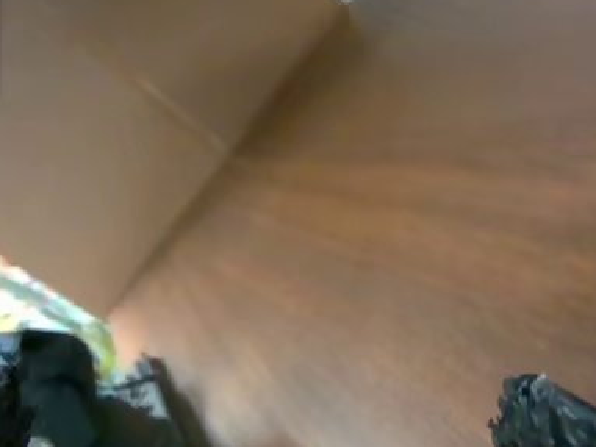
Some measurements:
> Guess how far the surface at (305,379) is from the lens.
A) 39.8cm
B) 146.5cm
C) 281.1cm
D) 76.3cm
A)
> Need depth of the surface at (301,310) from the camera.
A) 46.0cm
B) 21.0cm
A)
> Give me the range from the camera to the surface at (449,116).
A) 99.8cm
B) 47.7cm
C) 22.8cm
B)
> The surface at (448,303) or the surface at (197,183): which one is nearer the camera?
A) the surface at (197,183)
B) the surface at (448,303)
B)
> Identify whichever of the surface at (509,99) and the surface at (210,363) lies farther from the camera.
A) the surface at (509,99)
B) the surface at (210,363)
B)
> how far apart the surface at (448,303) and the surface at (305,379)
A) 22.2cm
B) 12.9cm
B)
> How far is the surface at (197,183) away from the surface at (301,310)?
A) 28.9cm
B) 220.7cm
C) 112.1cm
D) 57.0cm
D)
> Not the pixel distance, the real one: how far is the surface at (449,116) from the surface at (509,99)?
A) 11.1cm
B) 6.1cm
B)
